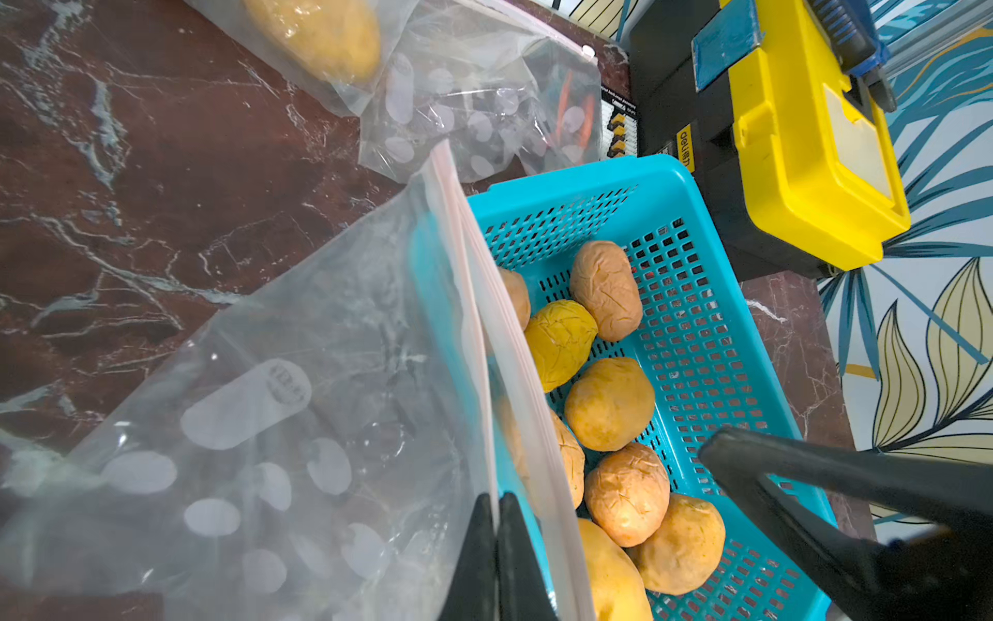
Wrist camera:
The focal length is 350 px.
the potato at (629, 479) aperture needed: 0.072 m
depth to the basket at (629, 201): 0.310 m
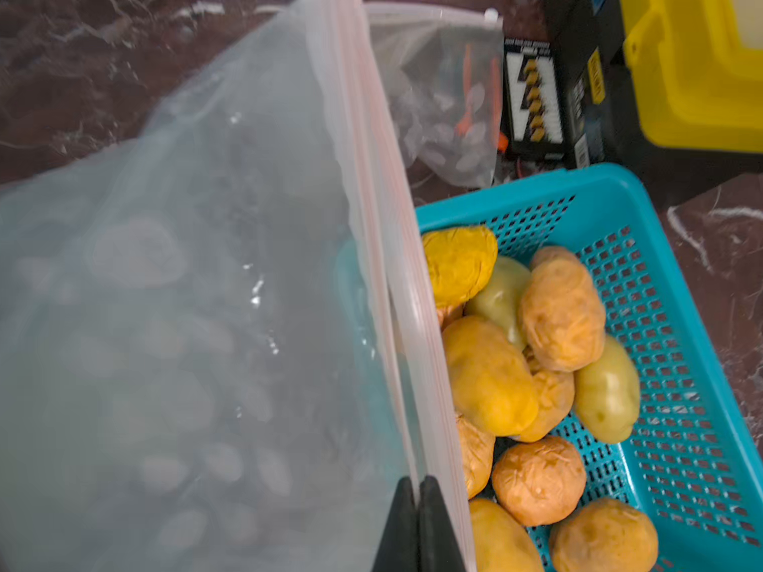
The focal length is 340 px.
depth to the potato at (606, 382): 0.286 m
